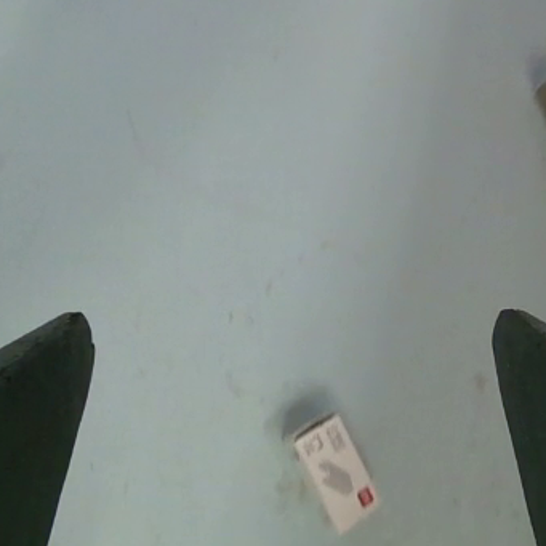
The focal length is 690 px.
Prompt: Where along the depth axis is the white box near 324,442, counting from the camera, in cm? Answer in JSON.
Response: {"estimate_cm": 38.0}

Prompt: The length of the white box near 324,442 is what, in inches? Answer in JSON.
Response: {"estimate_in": 2.3}

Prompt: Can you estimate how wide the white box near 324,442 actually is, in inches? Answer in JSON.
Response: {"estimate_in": 1.2}

